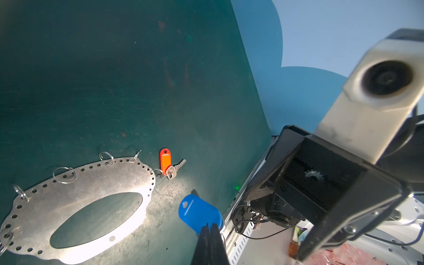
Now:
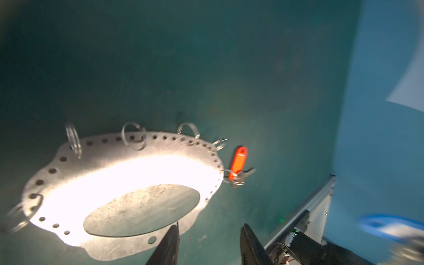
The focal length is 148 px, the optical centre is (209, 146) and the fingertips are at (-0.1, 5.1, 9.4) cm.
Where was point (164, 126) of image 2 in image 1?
[88, 160]
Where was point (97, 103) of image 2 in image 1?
[30, 165]
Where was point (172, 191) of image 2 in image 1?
[115, 199]
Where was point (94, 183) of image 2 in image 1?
[47, 214]
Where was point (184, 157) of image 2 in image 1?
[113, 173]
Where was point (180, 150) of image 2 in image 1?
[108, 171]
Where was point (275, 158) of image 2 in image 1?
[202, 145]
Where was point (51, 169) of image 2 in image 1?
[13, 215]
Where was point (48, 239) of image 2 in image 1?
[28, 259]
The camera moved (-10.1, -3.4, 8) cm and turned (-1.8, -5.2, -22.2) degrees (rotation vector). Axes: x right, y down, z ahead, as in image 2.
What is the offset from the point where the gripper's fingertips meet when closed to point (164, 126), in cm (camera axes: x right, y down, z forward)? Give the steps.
Match in image 1: (88, 160)
Lens distortion: small
Without the rotation = (88, 160) rotated by (1.8, 5.2, 22.2) degrees = (113, 113)
Disparity in x = 113 - 164 = -51 px
Pixels from centre = 113 - 209 = -96 px
Depth = (focal length × move right - pixels from centre × move ahead) / disparity = (148 × (-10.1) - (-96) × 8) / (-51) = (-1494.8 - (-768)) / (-51) = -726.8 / (-51) = 14.3 cm
Right of the camera = (x - centre x) × depth / focal length = (164 - 209) × 14.3 / 148 = -4.3 cm
Down from the camera = (y - centre y) × depth / focal length = (126 - 146) × 14.3 / 148 = -1.9 cm
Offset = (right, down, depth) - fingertips = (-4.3, -1.9, 14.3) - (-0.1, 5.1, 9.4) = (-4.2, -7.0, 4.9) cm
Between the fingers? no
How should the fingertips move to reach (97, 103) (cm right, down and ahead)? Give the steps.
Match in image 1: (30, 165)
Lens distortion: small
Without the rotation = (30, 165) rotated by (1.8, 5.2, 22.2) degrees = (65, 99)
Disparity in x = 65 - 97 = -32 px
Pixels from centre = 65 - 209 = -144 px
Depth = (focal length × move right - pixels from centre × move ahead) / disparity = (148 × (-10.1) - (-144) × 8) / (-32) = (-1494.8 - (-1152)) / (-32) = -342.8 / (-32) = 10.7 cm
Right of the camera ≈ -8.1 cm
Down from the camera ≈ -2.9 cm
Offset = (right, down, depth) - fingertips = (-8.1, -2.9, 10.7) - (-0.1, 5.1, 9.4) = (-8.0, -8.0, 1.3) cm
Between the fingers? no
